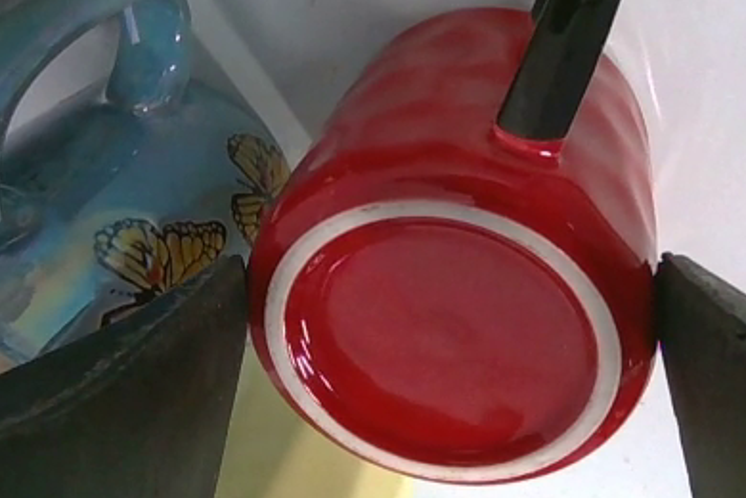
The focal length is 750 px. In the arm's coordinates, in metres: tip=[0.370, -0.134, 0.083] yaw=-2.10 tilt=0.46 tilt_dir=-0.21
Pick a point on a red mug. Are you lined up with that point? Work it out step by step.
Red mug: at (452, 261)
Spot straight below the gripper: (456, 274)
Error right in the image ≈ 0.002 m
Error up in the image ≈ 0.010 m
Image right, in the arm's axes = (cos(yaw), sin(yaw)) = (cos(-2.10), sin(-2.10)) = (-0.505, -0.863)
Image up, in the arm's axes = (-sin(yaw), cos(yaw)) = (0.863, -0.505)
Move = error right × image right + error up × image up = 0.002 × (-0.505, -0.863) + 0.010 × (0.863, -0.505) = (0.008, -0.007) m
Target = tip + move = (0.370, -0.134) + (0.008, -0.007) = (0.378, -0.141) m
Distance to move = √(0.008² + (-0.007)²) = 0.011 m
Lined up (within 0.02 m)? 0.011 < 0.02, so yes
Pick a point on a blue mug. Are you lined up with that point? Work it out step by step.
Blue mug: at (10, 248)
Spot straight below the gripper: (456, 274)
Error right in the image ≈ -0.082 m
Error up in the image ≈ 0.010 m
Image right, in the arm's axes = (cos(yaw), sin(yaw)) = (cos(-2.10), sin(-2.10)) = (-0.505, -0.863)
Image up, in the arm's axes = (-sin(yaw), cos(yaw)) = (0.863, -0.505)
Move = error right × image right + error up × image up = -0.082 × (-0.505, -0.863) + 0.010 × (0.863, -0.505) = (0.050, 0.066) m
Target = tip + move = (0.370, -0.134) + (0.050, 0.066) = (0.420, -0.068) m
Distance to move = √(0.050² + 0.066²) = 0.083 m
Lined up (within 0.02 m)? 0.083 ≥ 0.02, so no
